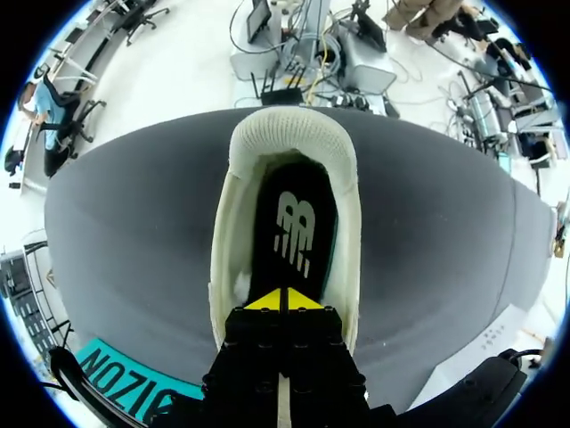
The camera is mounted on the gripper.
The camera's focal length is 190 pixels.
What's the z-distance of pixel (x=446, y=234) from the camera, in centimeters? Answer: 17.0
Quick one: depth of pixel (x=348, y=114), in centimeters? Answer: 16.3
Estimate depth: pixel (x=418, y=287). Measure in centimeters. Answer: 17.4
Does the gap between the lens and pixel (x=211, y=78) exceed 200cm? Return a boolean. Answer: false
